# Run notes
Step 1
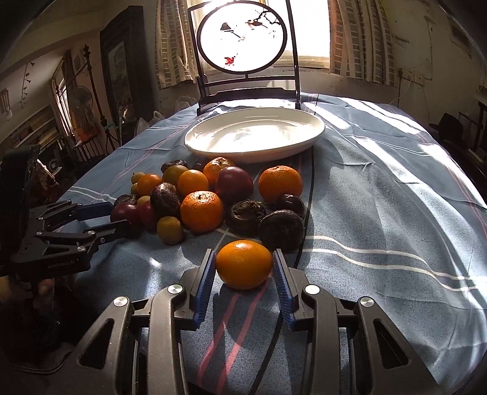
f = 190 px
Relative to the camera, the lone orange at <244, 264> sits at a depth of 10.9 cm.
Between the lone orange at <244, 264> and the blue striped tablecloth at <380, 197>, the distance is 18.5 cm.
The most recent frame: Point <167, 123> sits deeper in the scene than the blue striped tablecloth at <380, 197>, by 35.9 cm.
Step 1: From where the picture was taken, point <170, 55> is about 94.8 cm away.
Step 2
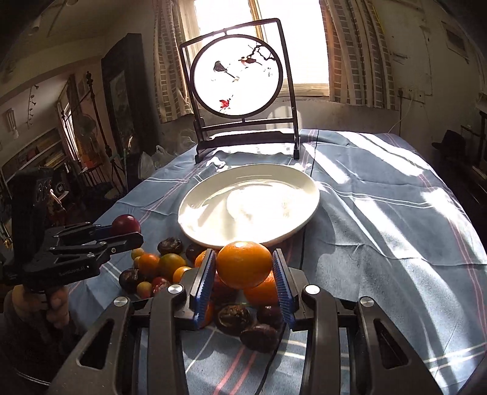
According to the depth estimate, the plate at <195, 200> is 37.9 cm from the camera.
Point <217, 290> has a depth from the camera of 19.2 cm.
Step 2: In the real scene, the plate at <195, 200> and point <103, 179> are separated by 270.6 cm, point to point.
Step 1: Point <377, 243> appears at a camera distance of 13.3 cm.
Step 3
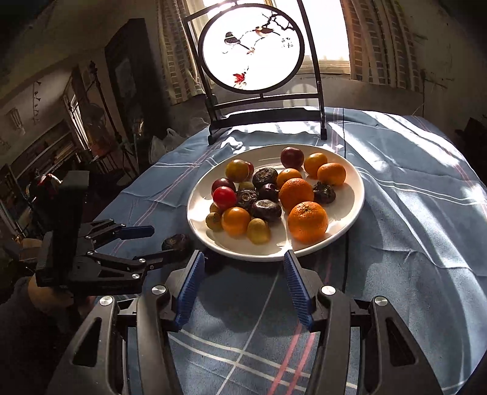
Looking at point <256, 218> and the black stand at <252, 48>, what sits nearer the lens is point <256, 218>.
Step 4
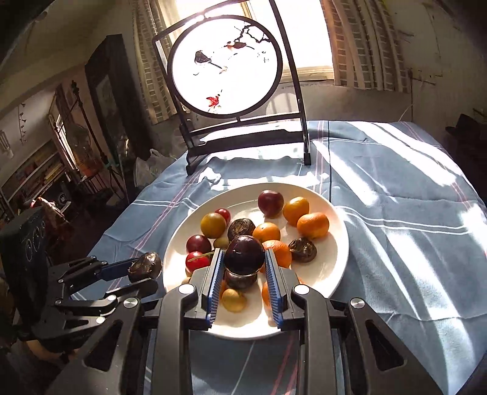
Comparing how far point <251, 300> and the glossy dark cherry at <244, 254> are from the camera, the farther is point <251, 300>.
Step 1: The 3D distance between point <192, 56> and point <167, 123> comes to 103.4 cm.
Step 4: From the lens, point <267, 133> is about 47.9 cm away.
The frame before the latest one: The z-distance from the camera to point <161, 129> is 148.0 cm.
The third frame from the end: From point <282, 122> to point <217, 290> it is 52.4 cm.
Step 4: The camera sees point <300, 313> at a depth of 6.9 cm.
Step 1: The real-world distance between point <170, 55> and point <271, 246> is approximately 150.7 cm.
